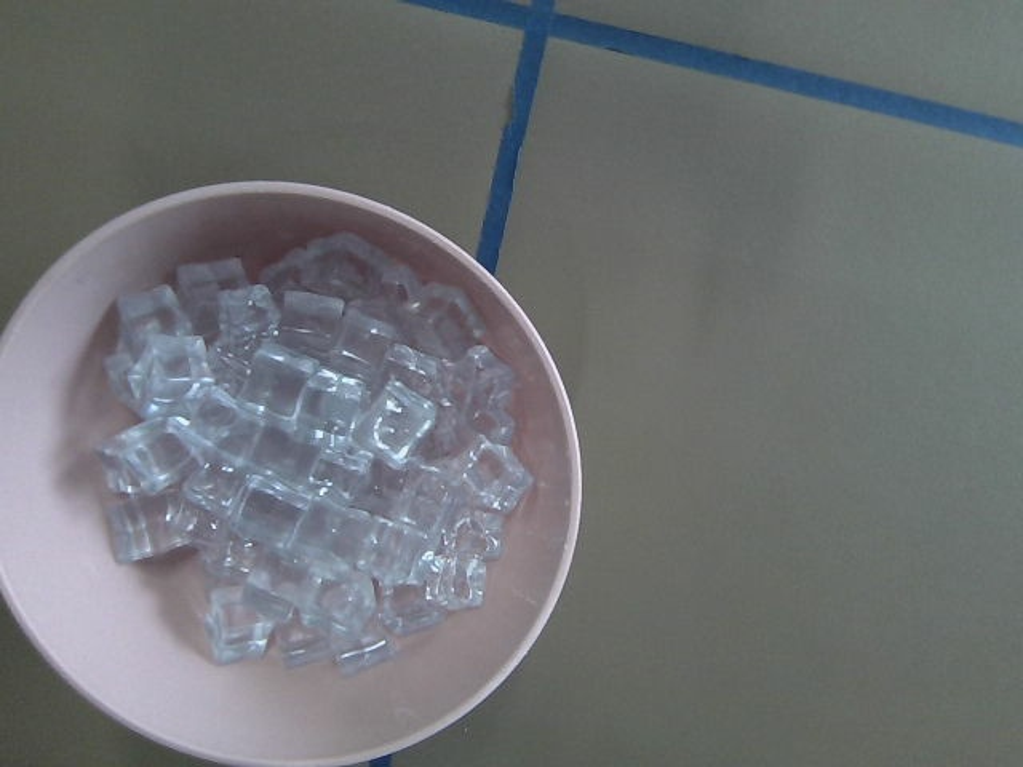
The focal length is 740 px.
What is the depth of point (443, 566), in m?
0.301
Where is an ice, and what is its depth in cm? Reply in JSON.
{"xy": [235, 630], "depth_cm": 29.8}
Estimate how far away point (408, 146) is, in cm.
32.5
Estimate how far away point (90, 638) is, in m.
0.269
